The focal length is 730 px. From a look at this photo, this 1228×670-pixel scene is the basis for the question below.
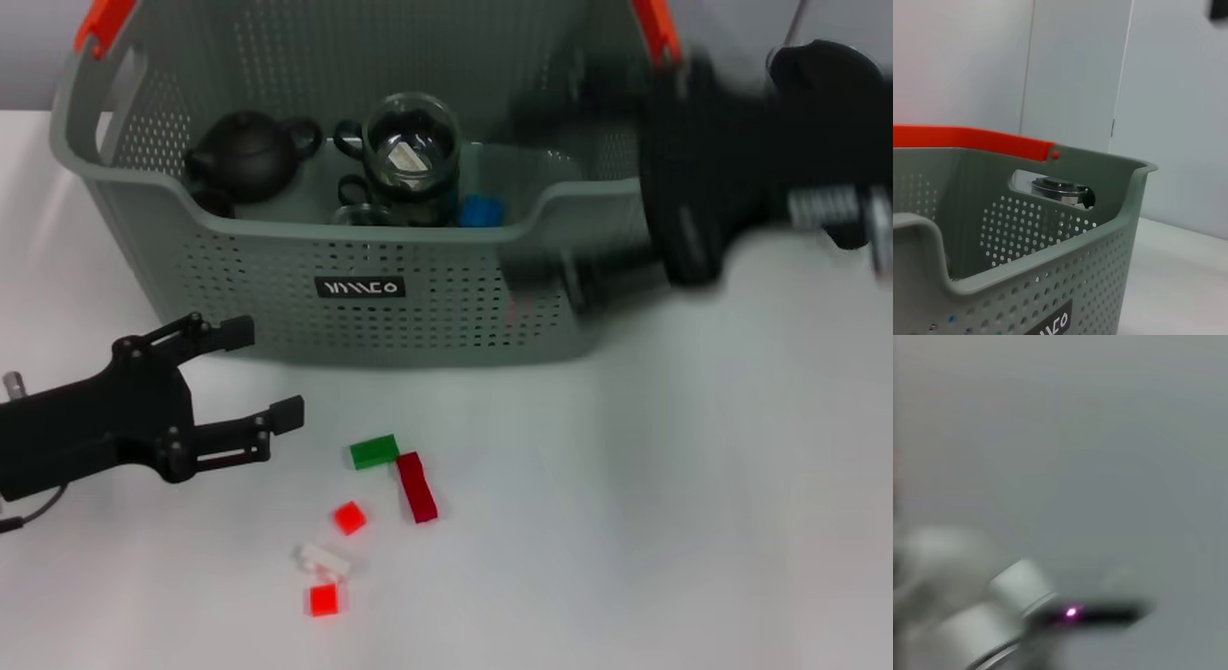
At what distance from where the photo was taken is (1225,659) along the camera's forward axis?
76.1cm

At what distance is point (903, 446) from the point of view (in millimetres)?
715

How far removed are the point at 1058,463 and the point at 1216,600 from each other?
215 mm

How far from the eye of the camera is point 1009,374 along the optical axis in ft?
2.262

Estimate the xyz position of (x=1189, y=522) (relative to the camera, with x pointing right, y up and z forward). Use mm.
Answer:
(128, -20, 721)

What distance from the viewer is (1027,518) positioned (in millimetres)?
726

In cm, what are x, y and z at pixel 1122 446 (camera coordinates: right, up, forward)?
(5.9, 5.4, 70.3)

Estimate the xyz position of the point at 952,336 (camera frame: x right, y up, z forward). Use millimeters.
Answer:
(-94, 148, 685)

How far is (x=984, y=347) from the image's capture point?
685 mm

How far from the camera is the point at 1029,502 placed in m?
0.722

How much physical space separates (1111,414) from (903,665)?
34.0cm

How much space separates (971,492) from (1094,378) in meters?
0.161

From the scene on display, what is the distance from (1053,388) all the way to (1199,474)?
162 millimetres

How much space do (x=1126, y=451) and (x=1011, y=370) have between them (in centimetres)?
12.9

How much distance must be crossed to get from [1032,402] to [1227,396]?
0.597 ft

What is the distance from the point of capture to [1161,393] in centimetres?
68.8

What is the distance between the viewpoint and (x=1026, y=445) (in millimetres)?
706

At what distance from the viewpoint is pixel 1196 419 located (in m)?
0.693
